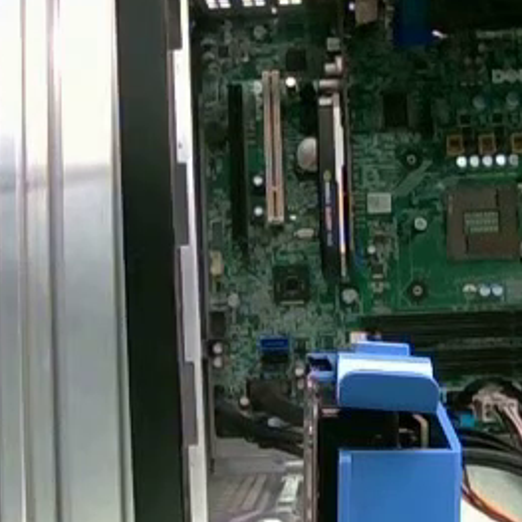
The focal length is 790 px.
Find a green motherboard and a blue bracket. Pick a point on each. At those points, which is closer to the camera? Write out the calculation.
Green motherboard: at (441, 197), depth ≈ 44.7 cm
Blue bracket: at (395, 491), depth ≈ 12.1 cm
Compare the depths: 12.1 < 44.7
Closer: blue bracket
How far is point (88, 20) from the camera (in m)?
0.473
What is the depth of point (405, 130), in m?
0.449
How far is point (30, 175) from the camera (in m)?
0.472
